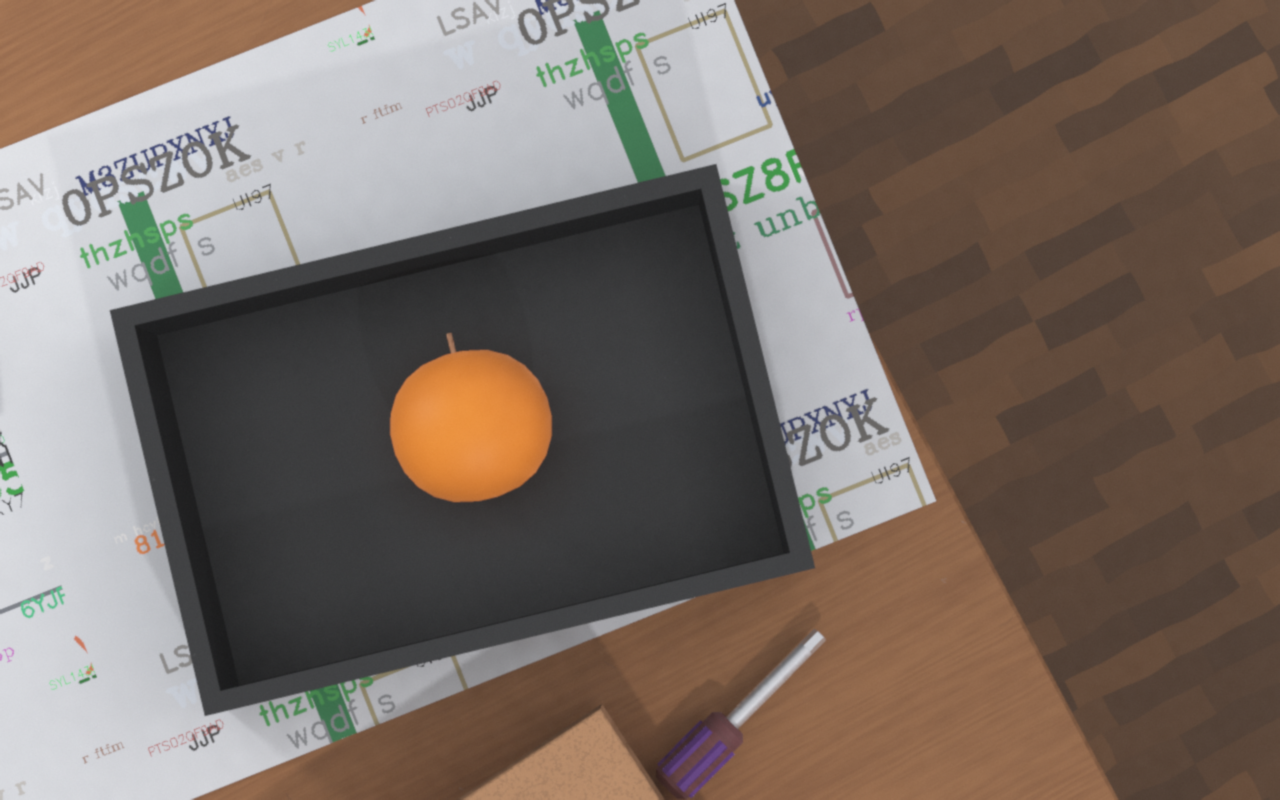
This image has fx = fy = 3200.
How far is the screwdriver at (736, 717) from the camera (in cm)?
158.5
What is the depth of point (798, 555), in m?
1.528
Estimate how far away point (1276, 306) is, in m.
2.470
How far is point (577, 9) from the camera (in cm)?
161.6
